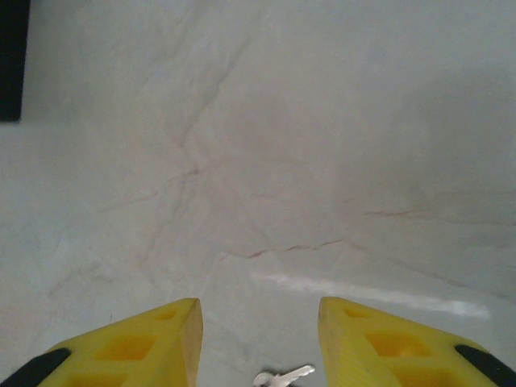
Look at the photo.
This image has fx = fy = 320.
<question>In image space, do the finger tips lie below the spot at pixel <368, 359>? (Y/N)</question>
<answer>N.</answer>
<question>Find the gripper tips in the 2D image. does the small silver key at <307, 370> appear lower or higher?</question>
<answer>Lower.</answer>
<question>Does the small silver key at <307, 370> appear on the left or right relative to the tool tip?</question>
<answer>right</answer>
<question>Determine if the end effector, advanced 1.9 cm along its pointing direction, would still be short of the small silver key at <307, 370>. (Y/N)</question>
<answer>Y.</answer>
